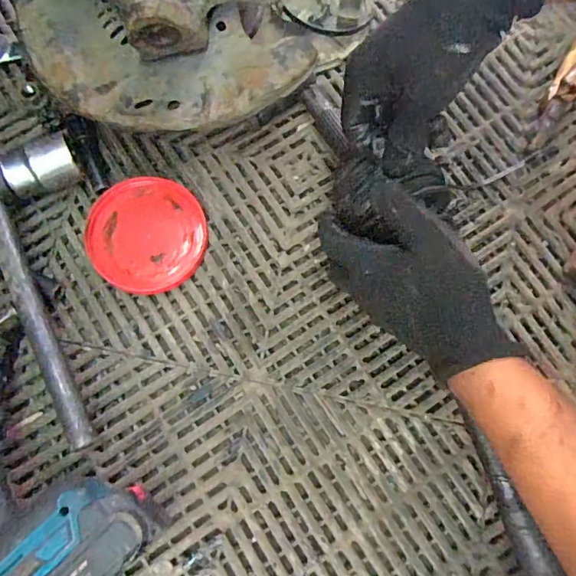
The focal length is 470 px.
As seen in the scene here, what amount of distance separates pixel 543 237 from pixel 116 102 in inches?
15.27

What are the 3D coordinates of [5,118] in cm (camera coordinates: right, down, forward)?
(-25.9, -15.6, 42.8)

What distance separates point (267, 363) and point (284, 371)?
0.016 m

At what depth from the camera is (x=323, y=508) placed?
373 millimetres

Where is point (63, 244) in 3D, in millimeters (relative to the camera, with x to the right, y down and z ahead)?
(-198, -38, 411)

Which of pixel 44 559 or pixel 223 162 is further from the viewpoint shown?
pixel 223 162

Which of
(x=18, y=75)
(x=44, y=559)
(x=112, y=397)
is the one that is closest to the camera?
(x=44, y=559)

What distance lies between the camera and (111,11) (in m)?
0.375

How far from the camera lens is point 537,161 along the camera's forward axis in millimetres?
443

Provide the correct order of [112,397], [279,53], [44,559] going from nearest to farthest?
1. [44,559]
2. [279,53]
3. [112,397]

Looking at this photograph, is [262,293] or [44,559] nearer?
[44,559]

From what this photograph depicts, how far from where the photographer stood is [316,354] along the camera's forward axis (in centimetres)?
40.2

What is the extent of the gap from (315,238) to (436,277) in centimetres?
15.2

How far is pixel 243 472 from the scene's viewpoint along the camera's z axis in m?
0.376

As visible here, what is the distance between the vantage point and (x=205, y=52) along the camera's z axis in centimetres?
35.5

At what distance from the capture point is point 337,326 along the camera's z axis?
1.336 ft

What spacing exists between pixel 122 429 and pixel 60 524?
3.63 inches

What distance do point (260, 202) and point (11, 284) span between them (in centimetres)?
21.5

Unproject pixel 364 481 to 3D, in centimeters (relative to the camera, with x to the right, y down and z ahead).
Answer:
(6.2, 15.7, 37.7)

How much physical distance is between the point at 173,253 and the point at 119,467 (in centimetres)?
18.0

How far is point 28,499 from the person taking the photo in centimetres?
36.0

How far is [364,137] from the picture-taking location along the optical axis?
1.141 ft
